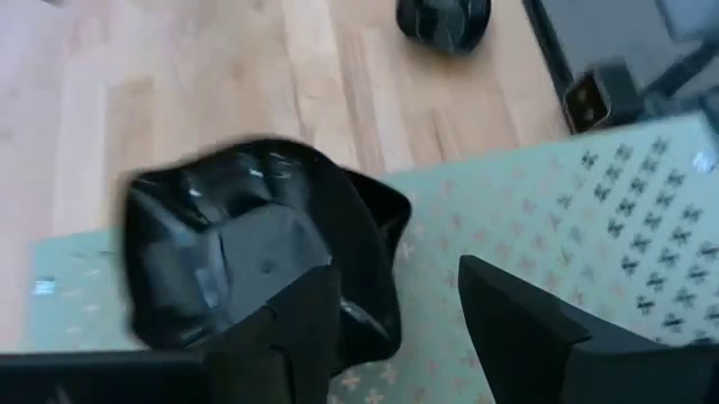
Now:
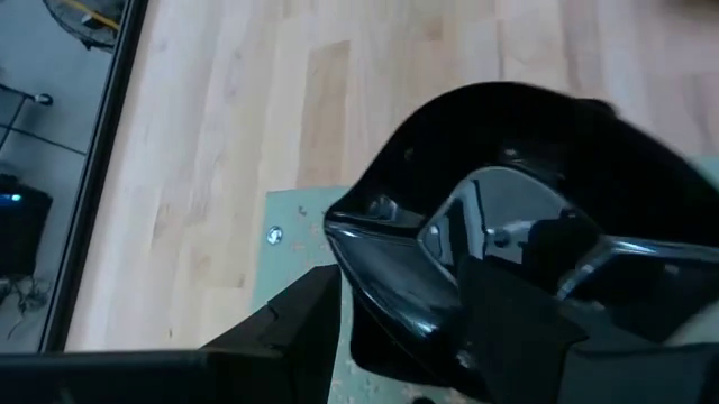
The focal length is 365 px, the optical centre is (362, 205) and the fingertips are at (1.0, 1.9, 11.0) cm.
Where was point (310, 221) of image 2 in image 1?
[88, 264]
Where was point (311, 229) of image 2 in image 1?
[90, 272]
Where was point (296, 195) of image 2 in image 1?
[71, 241]
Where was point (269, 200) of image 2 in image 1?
[40, 248]
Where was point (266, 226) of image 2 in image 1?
[34, 278]
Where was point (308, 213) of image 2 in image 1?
[85, 257]
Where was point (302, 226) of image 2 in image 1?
[80, 270]
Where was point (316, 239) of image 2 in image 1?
[95, 281]
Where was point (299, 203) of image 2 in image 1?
[75, 248]
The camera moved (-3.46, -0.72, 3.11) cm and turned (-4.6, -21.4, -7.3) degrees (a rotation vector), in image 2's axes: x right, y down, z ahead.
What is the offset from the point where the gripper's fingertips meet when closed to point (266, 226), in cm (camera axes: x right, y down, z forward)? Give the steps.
In image 1: (34, 278)
Lens distortion: too large to triangulate
Estimated depth: about 18.3 cm
Right of the camera = (x - centre x) * depth / focal length = (266 - 362) * 18.3 / 365 = -4.8 cm
Down from the camera = (y - centre y) * depth / focal length = (226 - 205) * 18.3 / 365 = 1.1 cm
Offset = (right, down, depth) - fingertips = (-4.8, 1.1, 18.3) - (1.0, 1.9, 11.0) = (-5.8, -0.8, 7.3) cm
Between the fingers? no
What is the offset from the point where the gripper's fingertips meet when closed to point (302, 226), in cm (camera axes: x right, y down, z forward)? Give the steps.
In image 1: (80, 270)
Lens distortion: too large to triangulate
Estimated depth: about 17.4 cm
Right of the camera = (x - centre x) * depth / focal length = (302 - 362) * 17.4 / 365 = -2.9 cm
Down from the camera = (y - centre y) * depth / focal length = (226 - 205) * 17.4 / 365 = 1.0 cm
Offset = (right, down, depth) - fingertips = (-2.9, 1.0, 17.4) - (1.0, 1.9, 11.0) = (-3.9, -0.9, 6.4) cm
Between the fingers? no
